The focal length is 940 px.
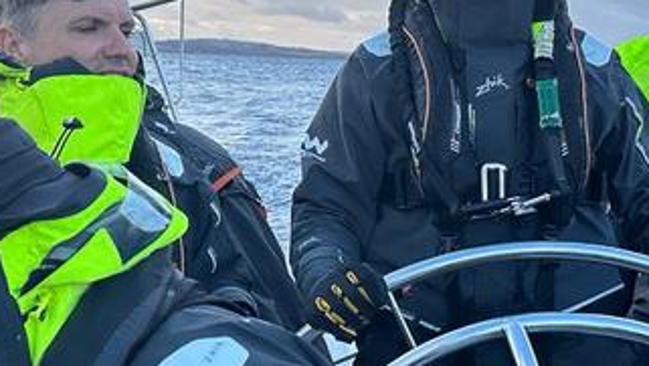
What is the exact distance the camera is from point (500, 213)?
6.95 feet

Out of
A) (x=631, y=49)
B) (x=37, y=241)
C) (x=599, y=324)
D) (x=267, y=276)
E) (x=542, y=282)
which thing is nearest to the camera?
(x=37, y=241)

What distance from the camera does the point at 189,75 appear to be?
38.5 m

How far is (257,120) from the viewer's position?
1586cm

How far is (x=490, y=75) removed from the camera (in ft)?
7.19

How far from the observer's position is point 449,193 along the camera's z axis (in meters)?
2.16

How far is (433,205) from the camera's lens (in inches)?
86.9

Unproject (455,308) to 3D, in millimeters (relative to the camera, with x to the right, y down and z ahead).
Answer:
(300, 285, 2136)

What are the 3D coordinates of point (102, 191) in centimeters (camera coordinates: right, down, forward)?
(-25, 1, 112)

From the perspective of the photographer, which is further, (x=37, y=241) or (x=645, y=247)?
(x=645, y=247)

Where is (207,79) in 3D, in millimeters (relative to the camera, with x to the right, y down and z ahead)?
(-4019, -3589, 33364)

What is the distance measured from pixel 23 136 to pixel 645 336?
1070mm

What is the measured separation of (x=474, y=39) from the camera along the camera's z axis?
222 cm

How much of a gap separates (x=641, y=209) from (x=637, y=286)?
0.87 feet

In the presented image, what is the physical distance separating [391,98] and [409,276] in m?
0.58

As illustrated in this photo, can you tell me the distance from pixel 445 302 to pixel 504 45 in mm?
624

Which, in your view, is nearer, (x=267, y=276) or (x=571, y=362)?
(x=571, y=362)

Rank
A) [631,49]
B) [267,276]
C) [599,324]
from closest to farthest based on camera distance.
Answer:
1. [599,324]
2. [267,276]
3. [631,49]

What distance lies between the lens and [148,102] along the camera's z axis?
257cm

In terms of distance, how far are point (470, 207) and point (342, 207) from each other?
1.13 feet

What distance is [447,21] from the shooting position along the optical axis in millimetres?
2243

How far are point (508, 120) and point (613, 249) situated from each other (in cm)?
50

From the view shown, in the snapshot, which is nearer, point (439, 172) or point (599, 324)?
point (599, 324)
